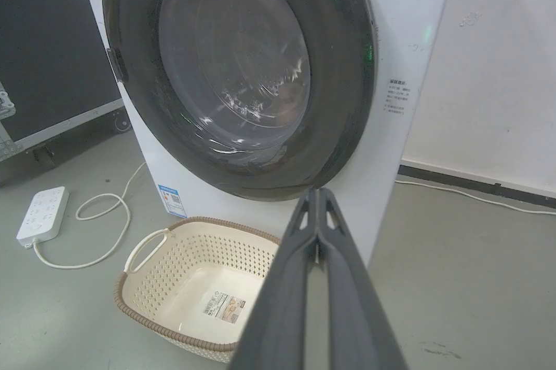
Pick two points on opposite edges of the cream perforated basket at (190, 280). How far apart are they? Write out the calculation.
Physical size ~ 25.5 cm
Endpoints: (166, 339), (216, 219)
Size in pixels = sqrt((216 - 166)**2 + (339 - 219)**2) = 130 px
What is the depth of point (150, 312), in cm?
52.4
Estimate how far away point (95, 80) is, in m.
1.020
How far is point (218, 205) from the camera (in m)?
0.651
